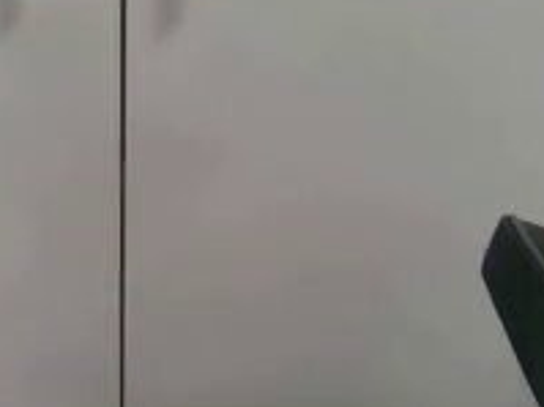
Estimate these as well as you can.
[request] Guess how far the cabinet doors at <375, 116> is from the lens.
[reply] The z-distance from the camera to the cabinet doors at <375, 116> is 45cm.
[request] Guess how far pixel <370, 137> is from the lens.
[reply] The z-distance from the camera to pixel <370, 137> is 45cm.
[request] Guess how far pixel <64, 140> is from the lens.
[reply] The z-distance from the camera to pixel <64, 140> is 45cm.
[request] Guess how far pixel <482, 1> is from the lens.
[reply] The z-distance from the camera to pixel <482, 1> is 42cm.
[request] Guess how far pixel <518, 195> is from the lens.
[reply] The z-distance from the camera to pixel <518, 195> is 49cm.
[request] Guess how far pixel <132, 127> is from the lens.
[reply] The z-distance from the camera to pixel <132, 127> is 43cm.
